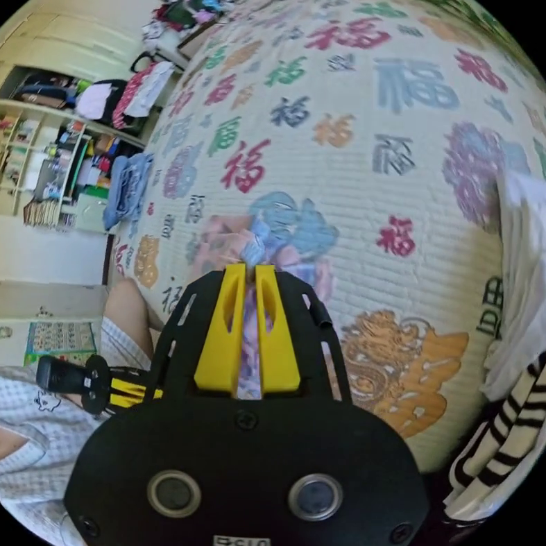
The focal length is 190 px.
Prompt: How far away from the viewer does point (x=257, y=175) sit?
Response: I'd estimate 34.6cm.

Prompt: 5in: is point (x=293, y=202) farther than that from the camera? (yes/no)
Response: Yes

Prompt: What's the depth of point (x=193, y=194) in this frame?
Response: I'd estimate 45.0cm.

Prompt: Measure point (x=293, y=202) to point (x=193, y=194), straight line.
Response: My estimate is 29.1cm.

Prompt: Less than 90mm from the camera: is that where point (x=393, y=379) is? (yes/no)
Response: No

